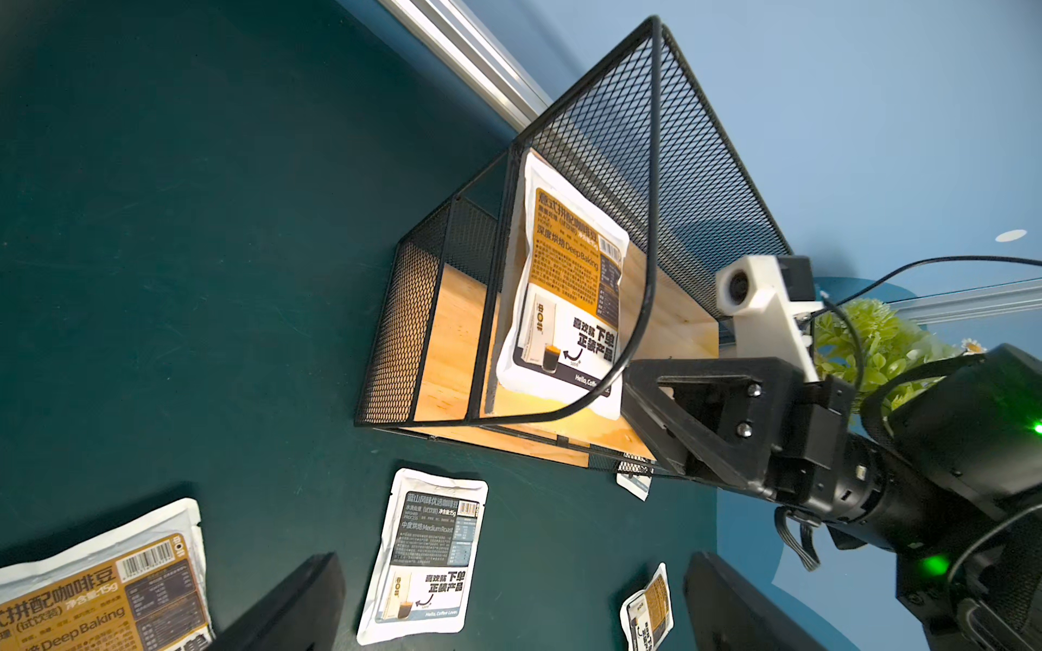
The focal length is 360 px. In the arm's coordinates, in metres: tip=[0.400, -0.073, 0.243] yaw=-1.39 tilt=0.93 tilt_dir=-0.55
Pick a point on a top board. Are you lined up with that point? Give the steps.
Top board: pixel (681, 320)
Spot straight below the gripper: (302, 465)
Error right in the picture ≈ 0.244 m
Error up in the picture ≈ 0.108 m
Picture right, in the arm's axes = (cos(yaw), sin(yaw)) = (cos(-1.39), sin(-1.39)) = (0.180, -0.984)
Picture up, in the arm's axes = (-sin(yaw), cos(yaw)) = (0.984, 0.180)
Move = error right × picture right + error up × picture up = 0.244 × (0.180, -0.984) + 0.108 × (0.984, 0.180) = (0.150, -0.221) m
Target = tip + move = (0.400, -0.073) + (0.150, -0.221) = (0.550, -0.294) m
Distance to move = √(0.150² + (-0.221)²) = 0.267 m
Lined up (within 0.02 m)? 0.267 ≥ 0.02, so no
